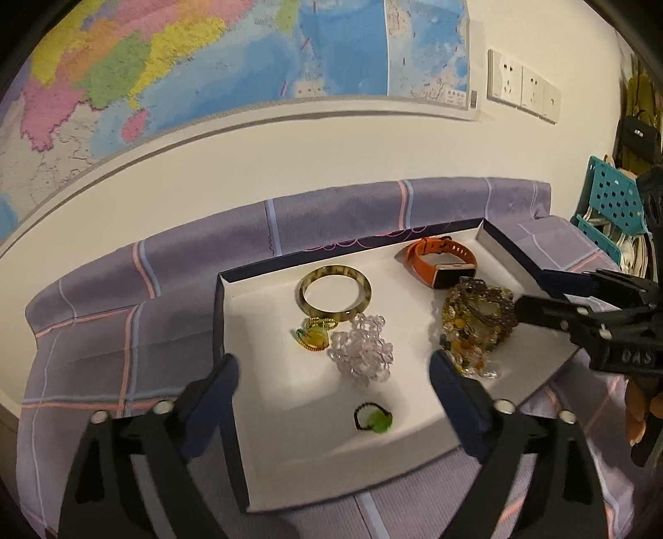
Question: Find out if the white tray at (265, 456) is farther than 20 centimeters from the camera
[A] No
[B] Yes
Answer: A

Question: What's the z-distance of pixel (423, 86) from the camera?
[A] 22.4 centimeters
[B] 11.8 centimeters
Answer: A

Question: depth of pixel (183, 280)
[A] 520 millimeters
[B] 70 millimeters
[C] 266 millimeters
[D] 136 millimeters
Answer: C

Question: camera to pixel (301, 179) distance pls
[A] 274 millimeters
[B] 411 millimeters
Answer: A

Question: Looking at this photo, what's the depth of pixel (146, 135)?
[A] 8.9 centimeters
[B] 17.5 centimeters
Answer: B

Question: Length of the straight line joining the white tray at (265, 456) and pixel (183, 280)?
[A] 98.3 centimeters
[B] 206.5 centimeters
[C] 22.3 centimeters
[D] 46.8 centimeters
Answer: C

